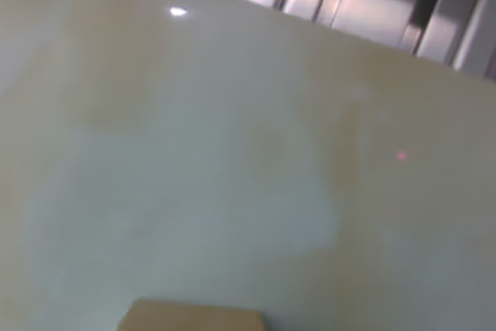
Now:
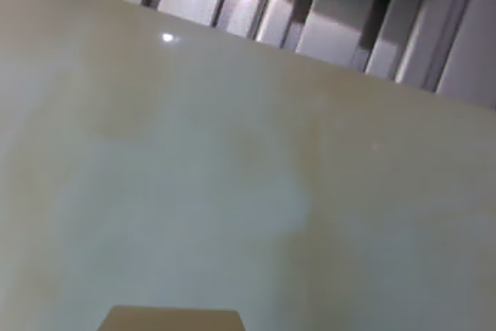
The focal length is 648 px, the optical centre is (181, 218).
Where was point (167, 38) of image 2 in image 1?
[175, 12]
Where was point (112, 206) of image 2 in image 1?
[103, 210]
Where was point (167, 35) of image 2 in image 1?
[175, 8]
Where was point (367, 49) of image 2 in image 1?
[419, 27]
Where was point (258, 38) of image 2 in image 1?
[285, 8]
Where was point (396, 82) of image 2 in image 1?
[454, 69]
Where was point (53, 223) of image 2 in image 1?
[31, 229]
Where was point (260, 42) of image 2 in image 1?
[289, 14]
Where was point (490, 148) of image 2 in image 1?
out of view
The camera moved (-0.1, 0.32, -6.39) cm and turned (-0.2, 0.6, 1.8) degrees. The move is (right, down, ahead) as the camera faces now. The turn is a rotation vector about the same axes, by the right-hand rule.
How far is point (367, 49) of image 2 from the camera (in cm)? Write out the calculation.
Same point in image 1: (419, 27)
Lens distortion: small
Without the rotation = (419, 27) rotated by (0.2, -0.6, -1.8) degrees = (405, 18)
Disparity in x = 405 − 367 = 38 px
Pixels from centre = 405 − 181 = 224 px
Depth = (focal length × move right − pixels from centre × move ahead) ÷ disparity = (648 × (-0.1) − 224 × (-6.39)) ÷ 38 = (-64.8 − (-1431.36)) ÷ 38 = 1366.56 ÷ 38 = 36.0 cm
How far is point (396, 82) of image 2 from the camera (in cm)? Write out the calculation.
Same point in image 1: (454, 69)
Lens distortion: small
Without the rotation = (454, 69) rotated by (0.2, -0.6, -1.8) degrees = (441, 59)
Disparity in x = 441 − 396 = 45 px
Pixels from centre = 441 − 181 = 260 px
Depth = (focal length × move right − pixels from centre × move ahead) ÷ disparity = (648 × (-0.1) − 260 × (-6.39)) ÷ 45 = (-64.8 − (-1661.4)) ÷ 45 = 1596.6 ÷ 45 = 35.5 cm
